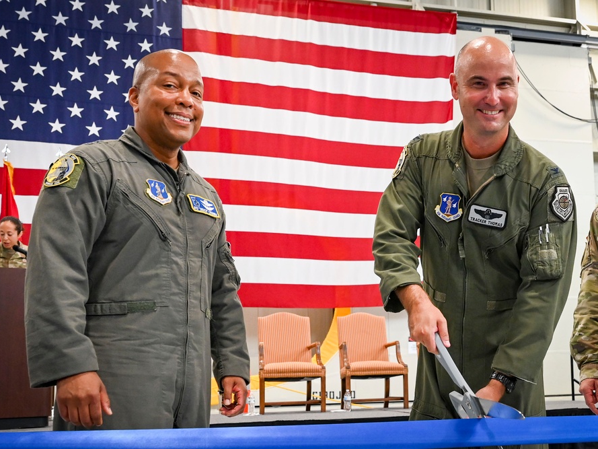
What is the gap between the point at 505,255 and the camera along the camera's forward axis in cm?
188

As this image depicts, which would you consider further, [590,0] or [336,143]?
[590,0]

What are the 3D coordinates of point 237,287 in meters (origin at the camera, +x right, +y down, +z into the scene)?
(-0.22, 0.23, 2.26)

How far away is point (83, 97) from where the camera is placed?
280 inches

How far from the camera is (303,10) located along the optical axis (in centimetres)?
790

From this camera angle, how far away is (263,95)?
7.66 m

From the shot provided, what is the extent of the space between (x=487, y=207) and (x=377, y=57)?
659cm

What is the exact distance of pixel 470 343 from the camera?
187 centimetres

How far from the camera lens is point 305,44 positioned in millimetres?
7898

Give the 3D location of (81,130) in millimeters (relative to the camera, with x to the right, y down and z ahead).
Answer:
(-2443, -1056, 7073)

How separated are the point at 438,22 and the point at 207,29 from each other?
3.07 meters

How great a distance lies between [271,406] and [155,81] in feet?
20.2

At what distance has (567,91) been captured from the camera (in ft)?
31.9

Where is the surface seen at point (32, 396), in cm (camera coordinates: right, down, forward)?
(-221, 143, 525)

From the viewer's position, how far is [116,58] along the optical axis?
7273 millimetres

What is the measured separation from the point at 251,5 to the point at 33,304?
6.76 m

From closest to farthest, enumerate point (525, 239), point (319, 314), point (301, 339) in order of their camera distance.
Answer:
point (525, 239) < point (301, 339) < point (319, 314)

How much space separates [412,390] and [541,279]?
706 centimetres

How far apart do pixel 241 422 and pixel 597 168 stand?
25.2 ft

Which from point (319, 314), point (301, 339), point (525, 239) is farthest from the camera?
point (319, 314)

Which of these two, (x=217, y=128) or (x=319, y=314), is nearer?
(x=217, y=128)

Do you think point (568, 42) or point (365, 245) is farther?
point (568, 42)

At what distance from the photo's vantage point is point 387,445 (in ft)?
3.90
